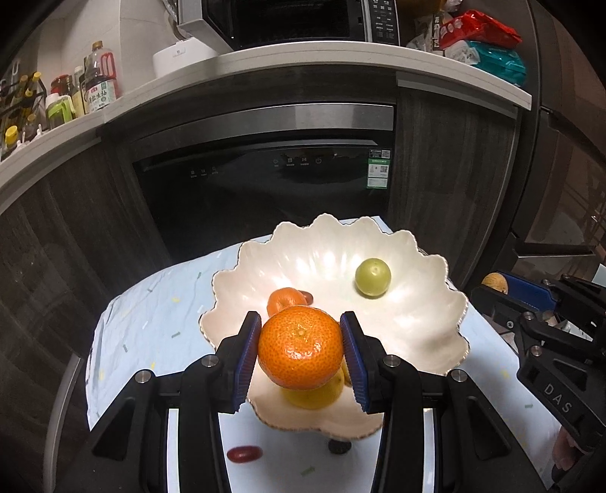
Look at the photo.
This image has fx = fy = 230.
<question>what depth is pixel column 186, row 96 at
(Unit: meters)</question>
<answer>0.332 m</answer>
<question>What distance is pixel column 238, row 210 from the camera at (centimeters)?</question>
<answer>51.2 cm</answer>
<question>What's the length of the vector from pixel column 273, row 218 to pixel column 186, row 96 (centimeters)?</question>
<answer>33.4 cm</answer>
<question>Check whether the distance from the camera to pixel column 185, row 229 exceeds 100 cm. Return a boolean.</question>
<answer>false</answer>
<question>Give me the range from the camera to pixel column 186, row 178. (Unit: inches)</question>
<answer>18.0 in</answer>
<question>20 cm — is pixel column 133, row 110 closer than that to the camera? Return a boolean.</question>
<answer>false</answer>
